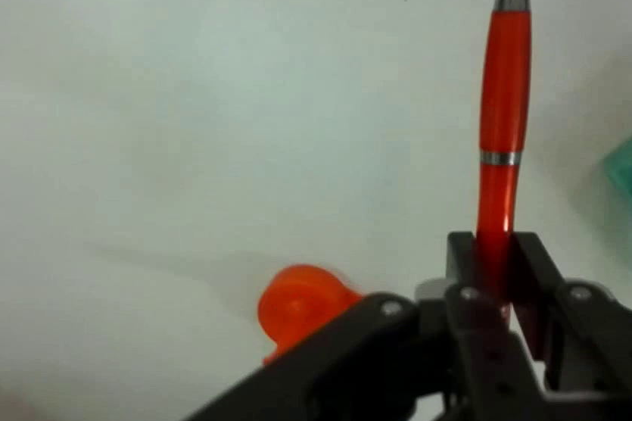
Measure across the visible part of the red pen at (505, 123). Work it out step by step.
Real size: about 1.2 cm
Endpoints: (480, 122), (526, 125)
Size in the image = sqrt((526 - 480)^2 + (125 - 122)^2) = 46 px
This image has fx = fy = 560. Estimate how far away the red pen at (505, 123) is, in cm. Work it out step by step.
Depth = focal length * real size / size in the image = 560 * 1.2 / 46 = 14.6 cm
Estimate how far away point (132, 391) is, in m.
0.32
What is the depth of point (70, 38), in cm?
23.5
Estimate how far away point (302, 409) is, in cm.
9.1
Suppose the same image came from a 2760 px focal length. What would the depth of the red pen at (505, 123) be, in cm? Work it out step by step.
Depth = focal length * real size / size in the image = 2760 * 1.2 / 46 = 72.0 cm
